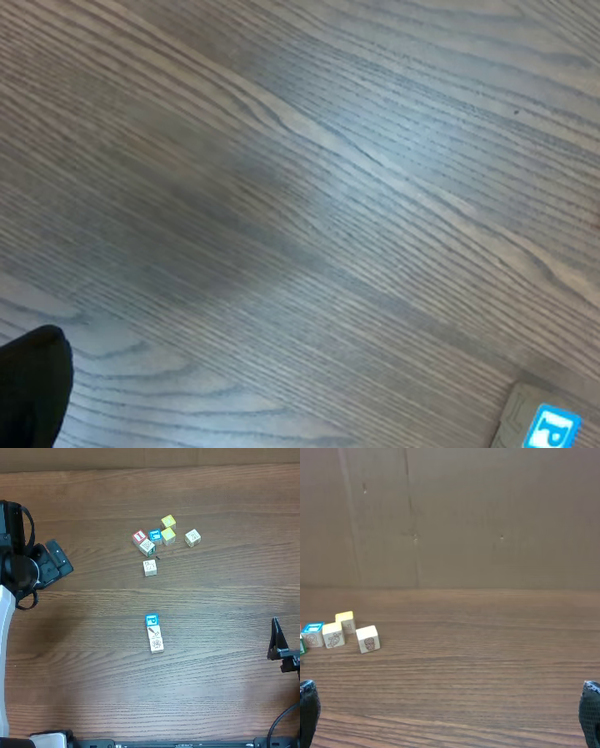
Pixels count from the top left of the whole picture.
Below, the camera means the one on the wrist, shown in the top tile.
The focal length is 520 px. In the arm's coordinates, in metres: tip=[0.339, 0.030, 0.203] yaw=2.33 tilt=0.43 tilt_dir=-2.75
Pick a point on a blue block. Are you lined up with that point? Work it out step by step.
Blue block: pixel (551, 432)
Where the gripper would land: (270, 210)
Gap right in the image: about 0.168 m
Gap up in the image: about -0.133 m
Image right, in the arm's axes = (cos(yaw), sin(yaw)) = (cos(2.33), sin(2.33)) = (-0.688, 0.725)
Image up, in the arm's axes = (-sin(yaw), cos(yaw)) = (-0.725, -0.688)
Move = gap right * image right + gap up * image up = 0.168 * (-0.688, 0.725) + (-0.133) * (-0.725, -0.688) = (-0.019, 0.213) m
New position = tip + move = (0.339, 0.030) + (-0.019, 0.213) = (0.320, 0.243) m
Length of the move = sqrt((-0.019)^2 + 0.213^2) = 0.214 m
Lined up (within 0.02 m)? 0.214 >= 0.02, so no
